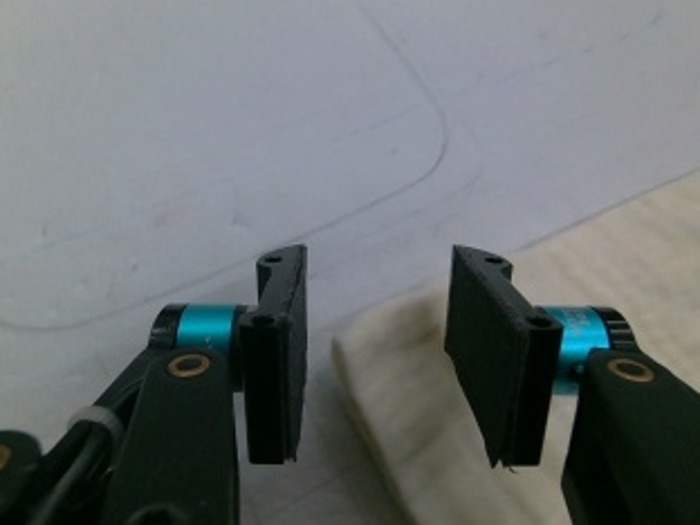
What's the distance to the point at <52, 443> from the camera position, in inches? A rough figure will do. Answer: 4 inches
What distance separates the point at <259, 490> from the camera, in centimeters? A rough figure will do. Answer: 10 centimeters
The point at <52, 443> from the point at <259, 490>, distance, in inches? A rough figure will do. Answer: 2 inches
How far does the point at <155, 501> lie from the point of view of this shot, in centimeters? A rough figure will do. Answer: 5 centimeters
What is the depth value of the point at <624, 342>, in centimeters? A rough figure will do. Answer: 8 centimeters
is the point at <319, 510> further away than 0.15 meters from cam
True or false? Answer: False
